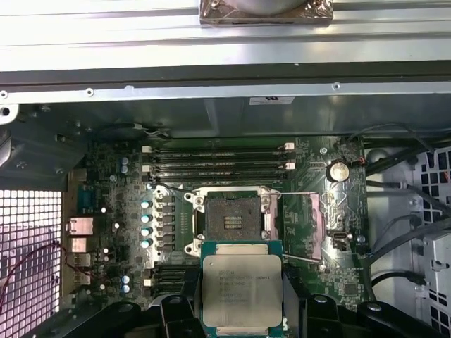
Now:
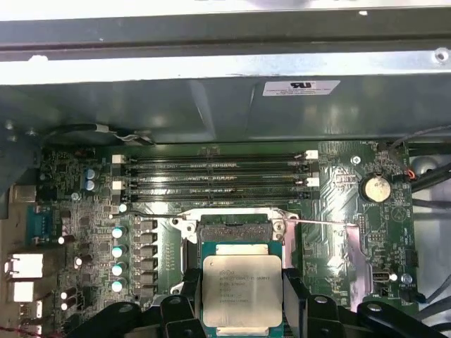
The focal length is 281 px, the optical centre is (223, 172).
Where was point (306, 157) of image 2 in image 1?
[285, 148]
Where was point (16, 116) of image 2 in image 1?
[87, 117]
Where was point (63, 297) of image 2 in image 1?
[105, 252]
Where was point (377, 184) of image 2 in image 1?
[339, 168]
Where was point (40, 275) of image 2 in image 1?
[91, 233]
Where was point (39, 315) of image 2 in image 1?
[88, 264]
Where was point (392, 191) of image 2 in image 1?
[350, 173]
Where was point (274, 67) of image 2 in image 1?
[251, 92]
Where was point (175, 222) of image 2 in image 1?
[188, 197]
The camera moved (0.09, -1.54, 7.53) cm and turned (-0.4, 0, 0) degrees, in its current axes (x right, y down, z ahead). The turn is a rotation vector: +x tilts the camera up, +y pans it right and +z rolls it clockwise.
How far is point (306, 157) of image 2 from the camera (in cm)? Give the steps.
In image 1: (285, 148)
Lens distortion: small
With the camera's turn undone = (285, 148) rotated by (0.4, 0, 0) degrees = (285, 146)
Parallax in x = 285 − 306 = -21 px
Pixels from centre = 285 − 223 = 62 px
Depth = (focal length × move right − pixels from centre × move ahead) / parallax = (281 × 0.09 − 62 × 7.53) / (-21) = (25.29 − 466.86) / (-21) = -441.57 / (-21) = 21.0 cm
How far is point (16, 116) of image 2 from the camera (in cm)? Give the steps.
In image 1: (87, 117)
Lens distortion: small
With the camera's turn undone = (87, 117) rotated by (0.4, 0, 0) degrees = (87, 115)
Parallax in x = 87 − 16 = 71 px
Pixels from centre = 87 − 223 = -136 px
Depth = (focal length × move right − pixels from centre × move ahead) / parallax = (281 × 0.09 − (-136) × 7.53) / 71 = (25.29 − (-1024.08)) / 71 = 1049.37 / 71 = 14.8 cm
